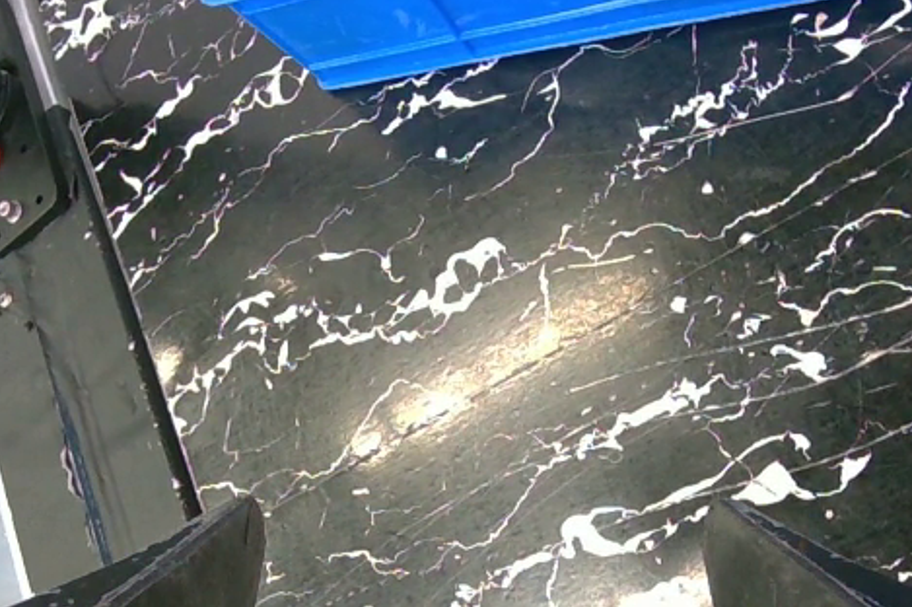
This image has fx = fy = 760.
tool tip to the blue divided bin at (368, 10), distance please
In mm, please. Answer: 254
